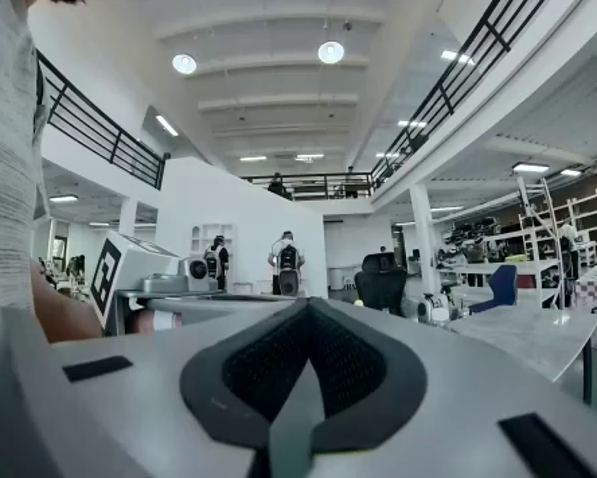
How far away from the viewer does point (383, 46) sit, in m? No need to be exact. Reply in plain English.
That's 3.3 m.

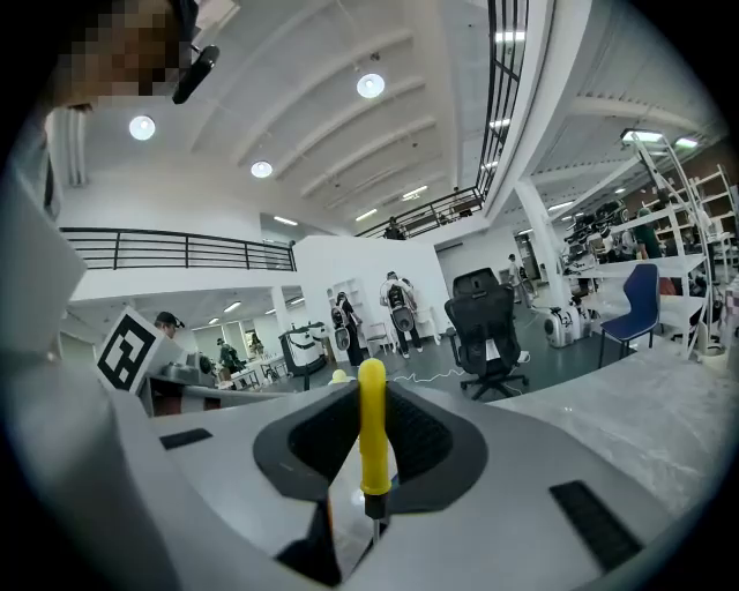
How far away from the viewer does point (318, 154) sit, in m? No need to be exact. Reply in plain English.
That's 4.4 m.

